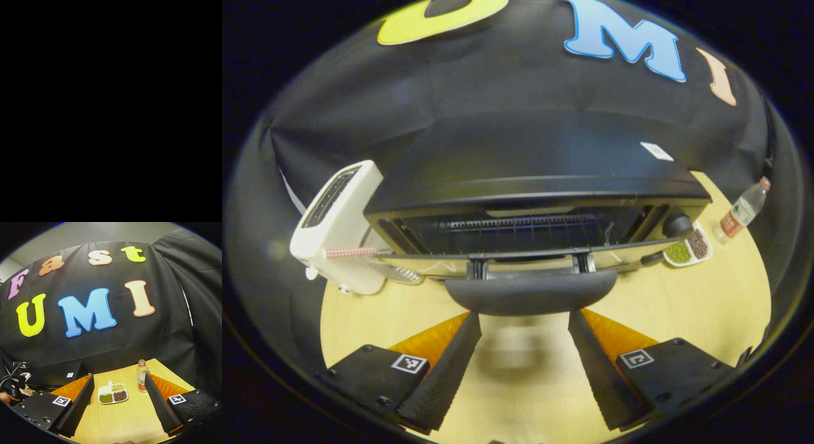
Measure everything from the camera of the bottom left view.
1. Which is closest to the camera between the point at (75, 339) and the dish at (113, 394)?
the dish at (113, 394)
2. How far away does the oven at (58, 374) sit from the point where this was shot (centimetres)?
42.9cm
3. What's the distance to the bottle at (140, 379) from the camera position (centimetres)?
37.4cm
